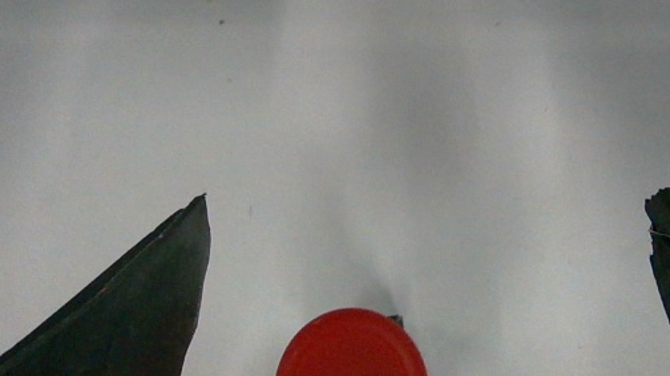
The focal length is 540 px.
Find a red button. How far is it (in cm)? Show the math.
Position in the image: (351, 363)
Endpoints: (279, 361), (423, 361)
Span in the image = 423 − 279 = 144 px
Actual span ≈ 3.4 cm
Depth = focal length × actual span / span in the image = 540 × 3.4 / 144 = 12.8 cm
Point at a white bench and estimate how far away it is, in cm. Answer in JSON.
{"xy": [379, 68], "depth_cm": 25.1}
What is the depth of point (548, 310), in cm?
20.1
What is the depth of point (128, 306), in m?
0.08
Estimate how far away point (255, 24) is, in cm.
26.6
